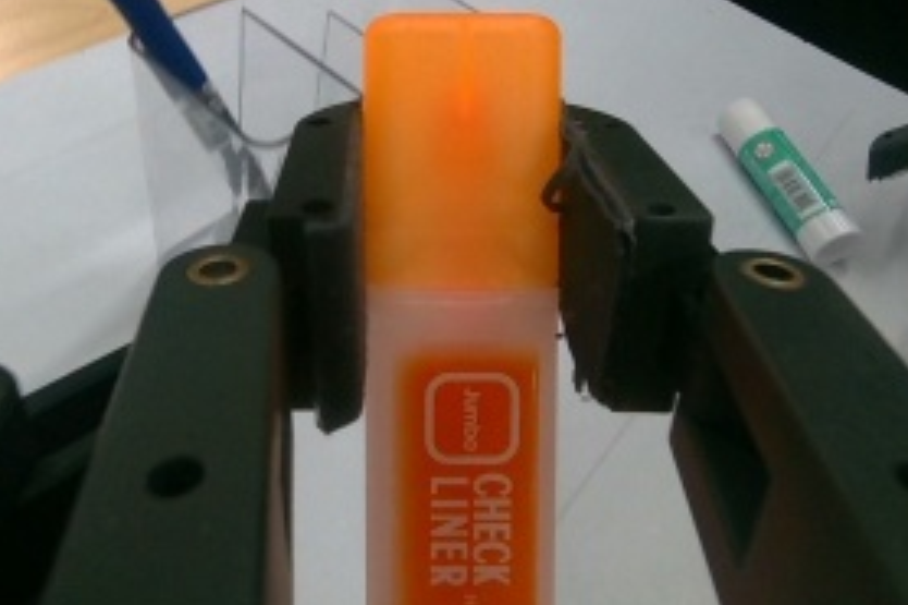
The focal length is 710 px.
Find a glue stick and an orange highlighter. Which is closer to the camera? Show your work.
Glue stick: at (792, 184), depth ≈ 34.9 cm
Orange highlighter: at (439, 240), depth ≈ 8.8 cm
Comparison: 8.8 < 34.9
Closer to the camera: orange highlighter
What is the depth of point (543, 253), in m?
0.089
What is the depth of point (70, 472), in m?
0.065
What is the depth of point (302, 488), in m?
0.224
